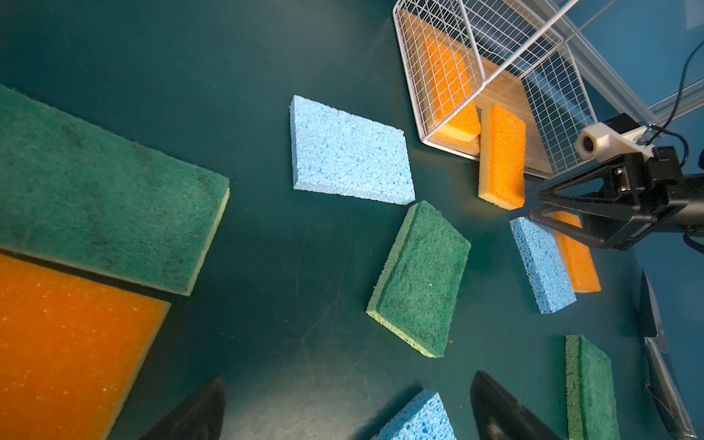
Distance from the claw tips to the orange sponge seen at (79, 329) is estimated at 12.2 cm.
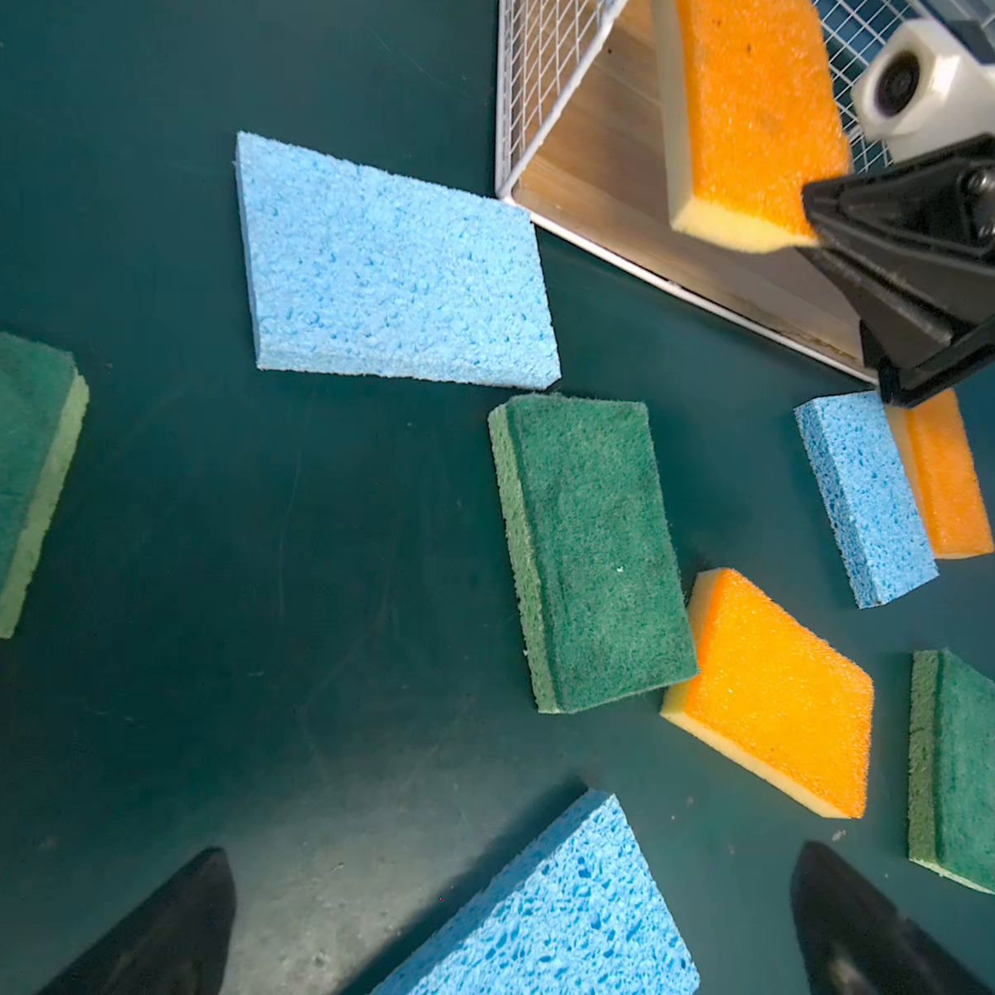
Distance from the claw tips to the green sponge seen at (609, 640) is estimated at 11.9 cm.
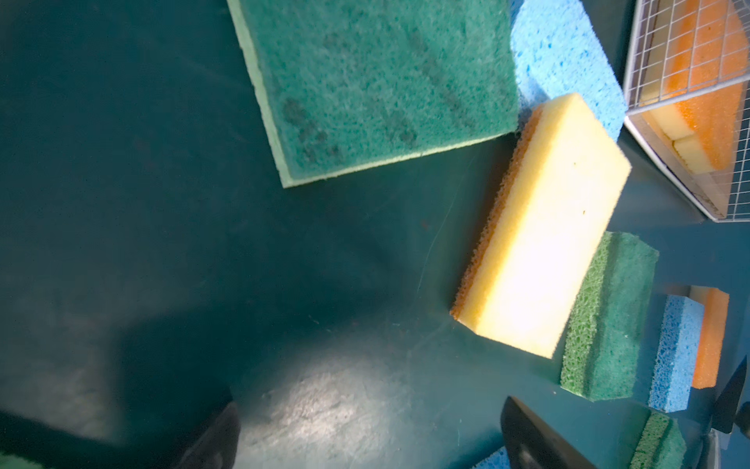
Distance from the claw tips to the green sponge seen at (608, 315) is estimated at 18.2 cm.
